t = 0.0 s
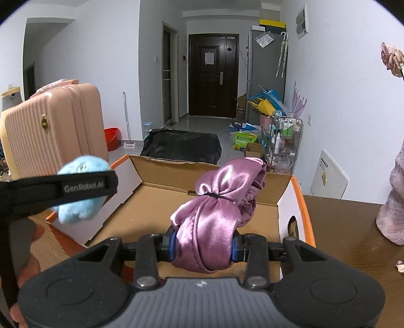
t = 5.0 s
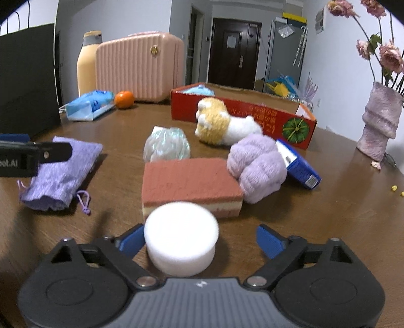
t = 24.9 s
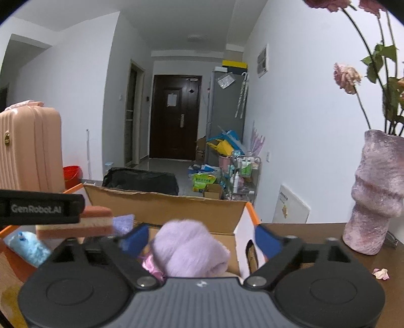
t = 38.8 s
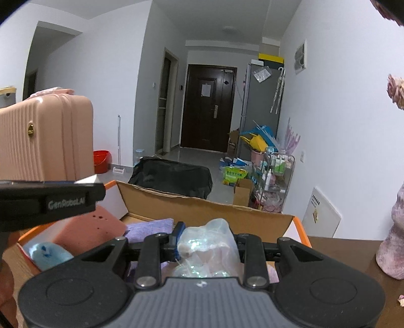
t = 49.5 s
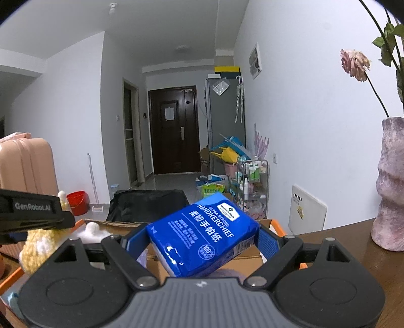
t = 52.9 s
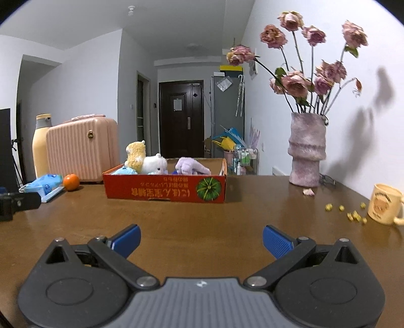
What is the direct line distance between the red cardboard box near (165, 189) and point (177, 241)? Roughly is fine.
I'd say 0.2 meters.
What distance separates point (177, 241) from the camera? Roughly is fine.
0.3 meters, roughly.
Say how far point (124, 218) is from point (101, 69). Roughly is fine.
Roughly 3.1 meters in a straight line.
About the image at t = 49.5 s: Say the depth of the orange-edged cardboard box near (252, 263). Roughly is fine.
That's 0.3 meters.
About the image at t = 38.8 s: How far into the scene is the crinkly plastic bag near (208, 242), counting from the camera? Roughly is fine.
Depth: 0.1 meters.
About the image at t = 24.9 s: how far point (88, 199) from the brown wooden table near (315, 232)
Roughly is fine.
Around 0.5 meters.
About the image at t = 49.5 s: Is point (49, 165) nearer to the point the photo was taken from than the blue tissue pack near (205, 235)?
no
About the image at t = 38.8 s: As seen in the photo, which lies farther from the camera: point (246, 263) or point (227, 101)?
Point (227, 101) is deeper.
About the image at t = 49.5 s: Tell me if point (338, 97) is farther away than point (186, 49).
no
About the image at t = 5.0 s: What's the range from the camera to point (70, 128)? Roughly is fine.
Estimated at 0.4 meters.
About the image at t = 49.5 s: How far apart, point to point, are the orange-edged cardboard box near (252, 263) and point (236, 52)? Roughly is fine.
approx 3.1 meters
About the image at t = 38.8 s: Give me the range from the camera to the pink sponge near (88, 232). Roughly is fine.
The pink sponge near (88, 232) sits about 0.2 meters away.
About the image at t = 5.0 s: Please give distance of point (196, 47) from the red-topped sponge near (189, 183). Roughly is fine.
About 4.2 meters.
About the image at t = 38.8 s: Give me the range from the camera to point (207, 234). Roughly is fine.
Around 0.1 meters.
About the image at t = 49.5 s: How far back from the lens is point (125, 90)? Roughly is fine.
I'd say 3.1 meters.
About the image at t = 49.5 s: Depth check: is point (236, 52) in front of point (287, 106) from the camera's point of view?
no
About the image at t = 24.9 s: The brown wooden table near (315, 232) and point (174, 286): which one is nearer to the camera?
The closer one is point (174, 286).
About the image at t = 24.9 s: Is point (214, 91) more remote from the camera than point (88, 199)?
yes
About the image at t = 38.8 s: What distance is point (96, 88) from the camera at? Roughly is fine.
Depth: 2.2 meters.
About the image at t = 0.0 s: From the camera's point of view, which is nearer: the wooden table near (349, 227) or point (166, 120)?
Closer: the wooden table near (349, 227)
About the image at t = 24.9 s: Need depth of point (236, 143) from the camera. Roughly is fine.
Its depth is about 2.1 meters.
